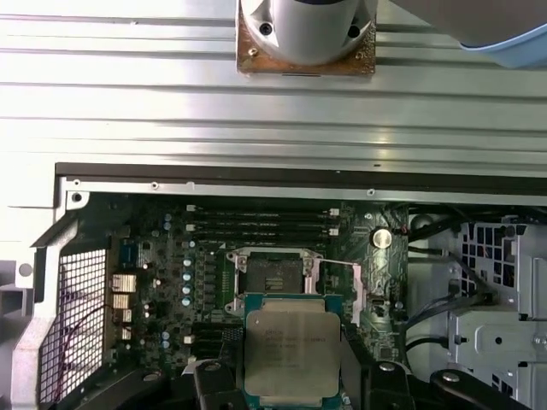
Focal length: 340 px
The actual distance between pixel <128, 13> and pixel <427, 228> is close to 42.3 centimeters.
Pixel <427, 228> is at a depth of 37.3 centimeters.
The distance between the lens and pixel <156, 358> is 35.8 centimeters.
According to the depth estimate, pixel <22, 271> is 22.7 centimeters from the camera.
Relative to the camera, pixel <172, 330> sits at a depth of 35.8 centimeters.
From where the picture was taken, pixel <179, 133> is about 38.8 centimeters away.
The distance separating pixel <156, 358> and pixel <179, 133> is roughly 24.7 centimeters.
